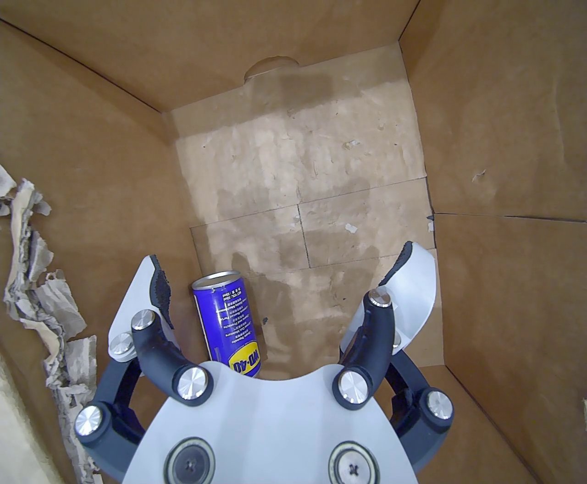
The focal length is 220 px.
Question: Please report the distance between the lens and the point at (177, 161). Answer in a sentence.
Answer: The estimated depth of the point at (177, 161) from the camera is 21.5 centimetres.

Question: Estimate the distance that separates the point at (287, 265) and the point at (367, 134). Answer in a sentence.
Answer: The 3D distance between the point at (287, 265) and the point at (367, 134) comes to 13.6 centimetres.

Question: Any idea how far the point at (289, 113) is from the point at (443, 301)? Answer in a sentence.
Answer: The point at (443, 301) lies at a distance from the point at (289, 113) of about 21.8 centimetres.

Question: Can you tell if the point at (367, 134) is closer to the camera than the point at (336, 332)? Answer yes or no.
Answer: Yes

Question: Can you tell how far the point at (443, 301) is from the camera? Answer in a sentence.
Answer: The range from the camera to the point at (443, 301) is 19.1 centimetres.

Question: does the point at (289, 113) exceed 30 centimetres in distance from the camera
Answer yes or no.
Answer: No

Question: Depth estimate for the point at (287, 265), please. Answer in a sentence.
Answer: Seen from the camera, the point at (287, 265) lies at a depth of 21.3 centimetres.

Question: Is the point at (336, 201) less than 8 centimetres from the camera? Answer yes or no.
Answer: No

